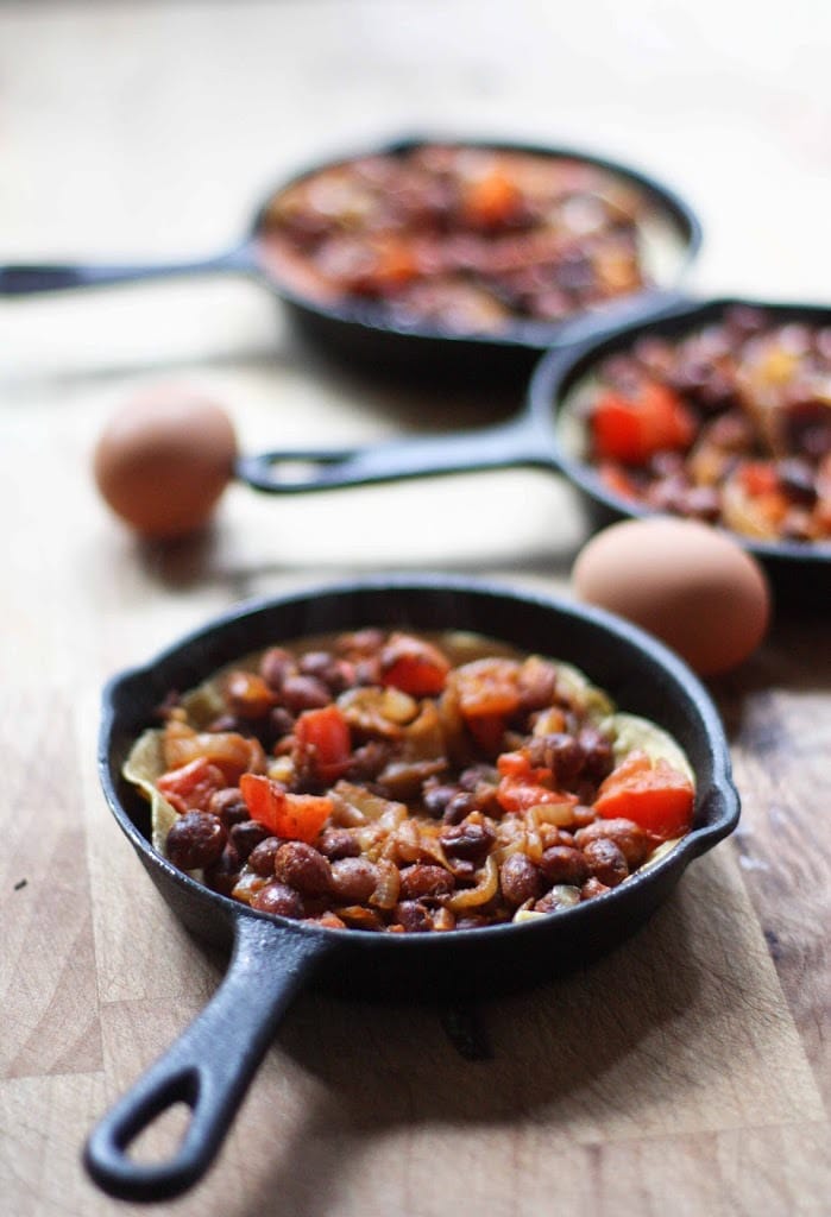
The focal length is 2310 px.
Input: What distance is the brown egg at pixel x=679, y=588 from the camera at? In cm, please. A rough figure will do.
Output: around 67 cm
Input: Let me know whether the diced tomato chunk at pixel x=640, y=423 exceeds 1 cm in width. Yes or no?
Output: yes
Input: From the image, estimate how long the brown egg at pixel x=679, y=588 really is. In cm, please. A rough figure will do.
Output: around 6 cm
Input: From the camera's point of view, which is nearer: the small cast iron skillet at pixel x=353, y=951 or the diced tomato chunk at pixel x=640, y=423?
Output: the small cast iron skillet
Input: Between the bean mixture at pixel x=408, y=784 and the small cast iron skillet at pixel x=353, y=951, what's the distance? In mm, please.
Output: around 85 mm
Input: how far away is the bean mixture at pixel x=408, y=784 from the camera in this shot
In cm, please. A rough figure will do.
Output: around 62 cm
